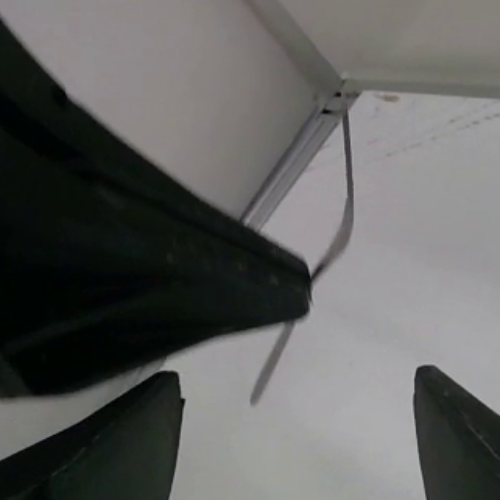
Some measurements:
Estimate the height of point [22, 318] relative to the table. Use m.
Around 0.33 m.
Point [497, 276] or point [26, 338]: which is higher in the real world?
Point [26, 338].
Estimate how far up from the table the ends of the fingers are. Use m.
Around 0.28 m.
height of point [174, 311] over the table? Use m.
Around 0.30 m.
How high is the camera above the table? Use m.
Around 0.39 m.
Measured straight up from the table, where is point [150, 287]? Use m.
Around 0.31 m.
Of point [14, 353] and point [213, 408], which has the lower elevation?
Point [213, 408].
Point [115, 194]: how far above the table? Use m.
Around 0.34 m.
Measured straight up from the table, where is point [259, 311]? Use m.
Around 0.28 m.
